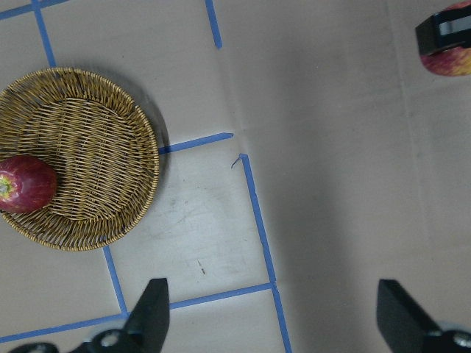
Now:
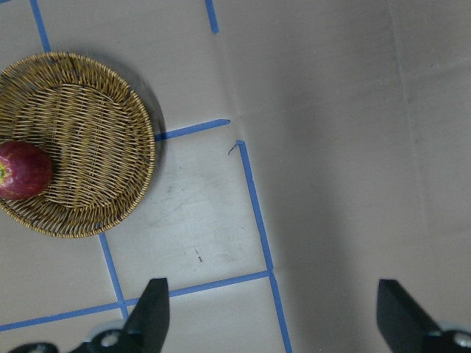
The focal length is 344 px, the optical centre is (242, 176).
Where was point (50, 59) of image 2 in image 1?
[55, 74]
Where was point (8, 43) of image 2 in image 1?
[13, 57]
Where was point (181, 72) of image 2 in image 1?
[185, 86]
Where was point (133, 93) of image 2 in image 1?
[138, 107]
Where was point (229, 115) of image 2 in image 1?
[233, 128]
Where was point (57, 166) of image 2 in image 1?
[61, 179]
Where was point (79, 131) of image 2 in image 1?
[83, 144]
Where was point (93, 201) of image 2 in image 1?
[97, 214]
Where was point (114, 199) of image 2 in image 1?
[118, 212]
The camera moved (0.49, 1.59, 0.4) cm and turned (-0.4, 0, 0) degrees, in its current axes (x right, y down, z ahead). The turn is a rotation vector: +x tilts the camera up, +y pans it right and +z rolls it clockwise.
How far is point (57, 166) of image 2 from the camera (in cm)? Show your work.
Same point in image 1: (61, 179)
Lens distortion: small
Without the rotation = (61, 179) rotated by (0.4, 0, 0) degrees = (61, 177)
Disparity in y = 177 - 166 = 11 px
Pixels from centre = 177 - 176 = 1 px
Depth = (focal length · move down - pixels from centre · move ahead) / disparity = (344 · 1.59 - 1 · 0.4) / 11 = (546.96 - 0.4) / 11 = 546.56 / 11 = 49.7 cm
